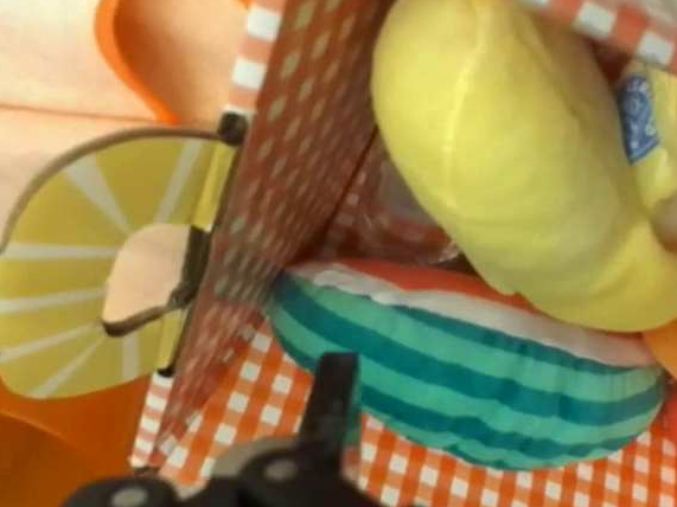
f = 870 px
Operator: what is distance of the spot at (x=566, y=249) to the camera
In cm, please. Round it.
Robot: 19 cm
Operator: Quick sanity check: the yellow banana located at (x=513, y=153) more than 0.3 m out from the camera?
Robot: no
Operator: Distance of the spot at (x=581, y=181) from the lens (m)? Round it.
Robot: 0.18 m
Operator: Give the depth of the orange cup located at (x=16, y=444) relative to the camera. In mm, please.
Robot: 352 mm
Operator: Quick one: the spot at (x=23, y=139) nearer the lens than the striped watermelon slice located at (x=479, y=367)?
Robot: no
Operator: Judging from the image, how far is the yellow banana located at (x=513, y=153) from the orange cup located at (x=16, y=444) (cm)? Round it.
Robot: 26 cm
